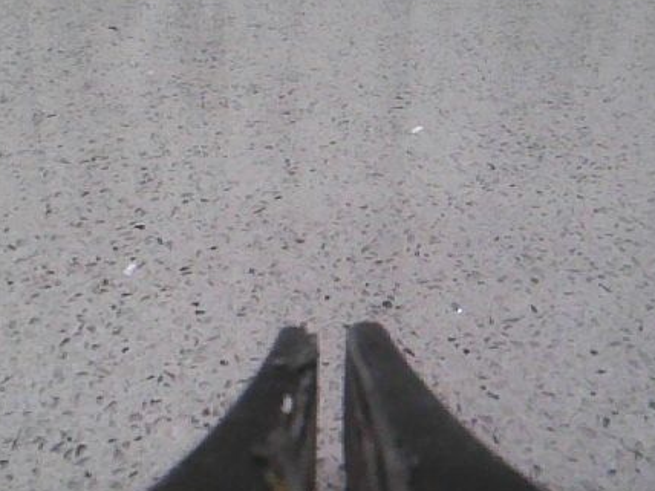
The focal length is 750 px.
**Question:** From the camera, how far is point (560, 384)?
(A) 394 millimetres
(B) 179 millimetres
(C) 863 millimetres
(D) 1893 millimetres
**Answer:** B

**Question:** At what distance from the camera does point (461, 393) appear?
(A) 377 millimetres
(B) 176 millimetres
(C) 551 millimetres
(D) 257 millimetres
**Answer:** B

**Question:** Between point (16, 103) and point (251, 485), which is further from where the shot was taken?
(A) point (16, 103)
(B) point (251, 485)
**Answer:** A

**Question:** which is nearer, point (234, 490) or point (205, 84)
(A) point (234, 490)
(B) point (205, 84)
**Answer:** A

